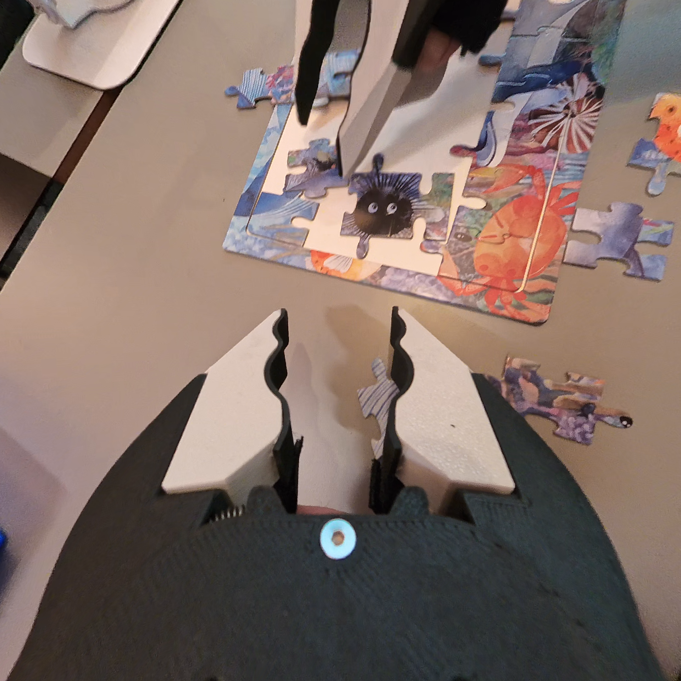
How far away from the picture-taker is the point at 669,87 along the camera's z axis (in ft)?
0.547

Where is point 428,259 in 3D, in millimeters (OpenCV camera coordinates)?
(55, -51, 179)

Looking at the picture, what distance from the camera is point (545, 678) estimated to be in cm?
3.6

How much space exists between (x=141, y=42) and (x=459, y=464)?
417mm

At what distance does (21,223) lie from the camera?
26.0 cm

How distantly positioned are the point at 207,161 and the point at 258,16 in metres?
0.138

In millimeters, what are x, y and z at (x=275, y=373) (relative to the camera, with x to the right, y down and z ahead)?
(-23, 11, 100)

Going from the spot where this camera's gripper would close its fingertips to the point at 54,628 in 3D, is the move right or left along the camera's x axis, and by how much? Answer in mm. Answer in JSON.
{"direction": "left", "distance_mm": 43}

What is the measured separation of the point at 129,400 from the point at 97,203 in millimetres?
175

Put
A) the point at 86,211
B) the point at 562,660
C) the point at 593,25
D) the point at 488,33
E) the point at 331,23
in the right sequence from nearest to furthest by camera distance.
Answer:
the point at 562,660 → the point at 488,33 → the point at 331,23 → the point at 593,25 → the point at 86,211

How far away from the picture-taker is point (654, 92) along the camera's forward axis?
168 mm

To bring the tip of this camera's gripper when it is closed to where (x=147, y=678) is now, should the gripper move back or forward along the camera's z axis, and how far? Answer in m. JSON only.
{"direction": "back", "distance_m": 0.115}

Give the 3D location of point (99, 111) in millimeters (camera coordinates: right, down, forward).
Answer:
(-224, -213, 266)

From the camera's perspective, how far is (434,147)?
190mm

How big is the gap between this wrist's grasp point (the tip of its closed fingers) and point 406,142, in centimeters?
13.5

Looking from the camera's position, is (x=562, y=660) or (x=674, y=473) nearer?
(x=562, y=660)

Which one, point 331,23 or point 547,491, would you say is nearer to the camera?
point 547,491

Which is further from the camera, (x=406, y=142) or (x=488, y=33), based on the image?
(x=406, y=142)

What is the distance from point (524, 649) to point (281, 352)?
0.088 meters

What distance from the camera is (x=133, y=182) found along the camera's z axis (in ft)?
0.788

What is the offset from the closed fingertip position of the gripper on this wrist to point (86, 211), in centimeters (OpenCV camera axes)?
(-21.8, -9.5, 9.4)

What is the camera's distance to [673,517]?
0.135m

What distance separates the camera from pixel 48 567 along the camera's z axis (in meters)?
0.197

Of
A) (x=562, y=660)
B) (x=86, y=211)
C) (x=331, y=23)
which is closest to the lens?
(x=562, y=660)

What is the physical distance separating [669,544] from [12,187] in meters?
0.541

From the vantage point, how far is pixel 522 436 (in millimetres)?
71

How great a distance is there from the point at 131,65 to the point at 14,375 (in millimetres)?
289
